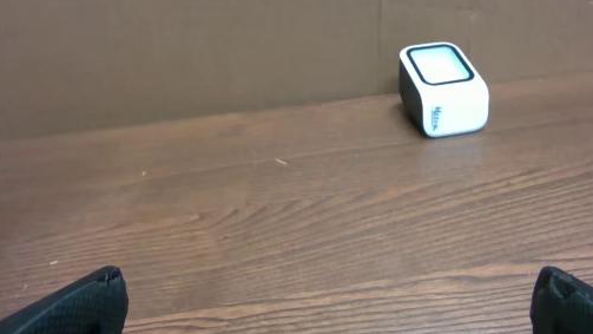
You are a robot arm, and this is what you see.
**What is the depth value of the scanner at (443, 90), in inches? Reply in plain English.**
The scanner at (443, 90) lies at roughly 18.3 inches from the camera.

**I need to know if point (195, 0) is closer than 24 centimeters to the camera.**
Nope.

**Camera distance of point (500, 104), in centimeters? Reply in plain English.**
Looking through the camera, point (500, 104) is about 54.7 centimeters away.

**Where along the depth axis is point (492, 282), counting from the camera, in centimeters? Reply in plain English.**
The distance from the camera to point (492, 282) is 29.0 centimeters.

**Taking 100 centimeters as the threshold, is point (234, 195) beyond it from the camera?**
Nope.

